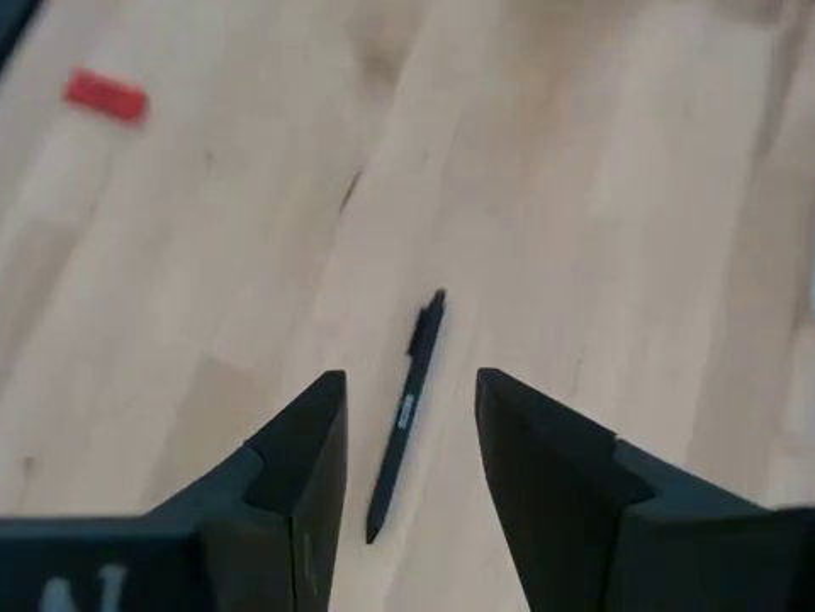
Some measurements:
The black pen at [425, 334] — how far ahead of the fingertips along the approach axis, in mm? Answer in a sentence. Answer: The along-axis distance from the fingertips to the black pen at [425, 334] works out to 200 mm.
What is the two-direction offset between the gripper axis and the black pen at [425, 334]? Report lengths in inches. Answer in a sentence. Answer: In the gripper's own frame, pointing the fingers straight at the black pen at [425, 334] calls for a shift of 0.9 in right and 2.9 in down.
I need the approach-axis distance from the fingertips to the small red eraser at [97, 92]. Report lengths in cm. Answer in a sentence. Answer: Depth-wise, along the approach, the small red eraser at [97, 92] lies in front of the fingers by 27.1 cm.
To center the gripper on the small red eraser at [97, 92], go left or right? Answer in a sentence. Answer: To reach the small red eraser at [97, 92], the hand has to go left.
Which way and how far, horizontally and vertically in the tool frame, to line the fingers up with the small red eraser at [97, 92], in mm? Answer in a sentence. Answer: Aligning the claw with the small red eraser at [97, 92] in the gripper's own frame takes 179 mm left and 59 mm up.
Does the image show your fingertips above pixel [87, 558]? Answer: Yes.
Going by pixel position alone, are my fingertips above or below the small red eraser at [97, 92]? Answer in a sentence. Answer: The fingertips appear below the small red eraser at [97, 92] in the photo.
